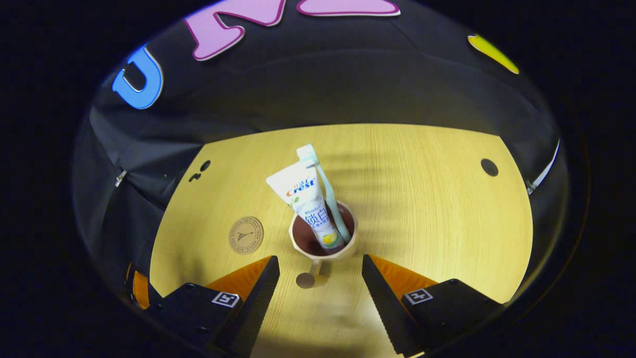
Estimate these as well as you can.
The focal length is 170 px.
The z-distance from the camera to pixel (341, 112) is 14.1 in.
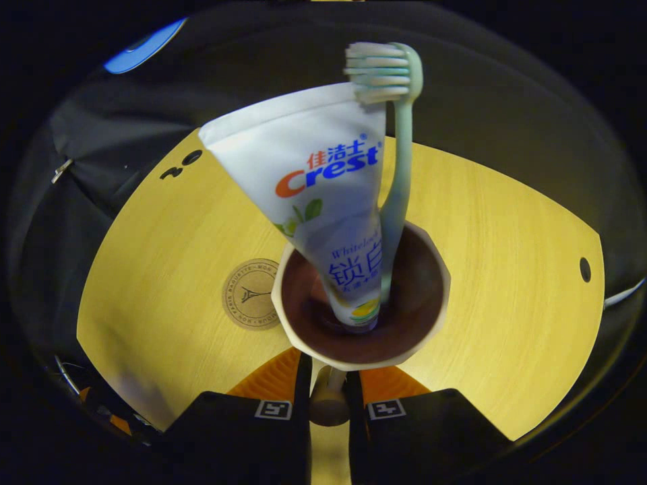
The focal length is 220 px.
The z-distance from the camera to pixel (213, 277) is 10.0 in.
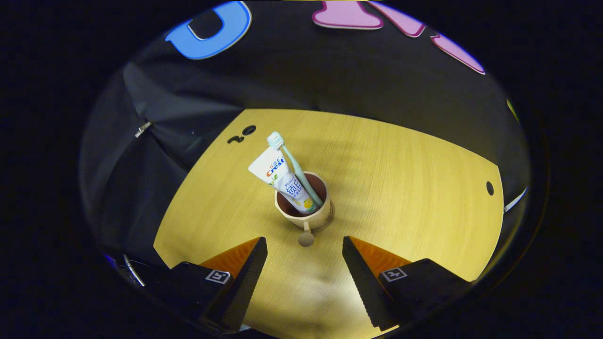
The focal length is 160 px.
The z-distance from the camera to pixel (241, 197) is 13.7 in.
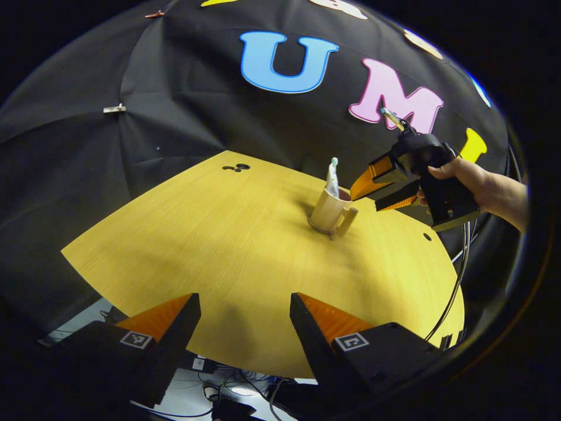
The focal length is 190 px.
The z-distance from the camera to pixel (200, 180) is 19.7 in.
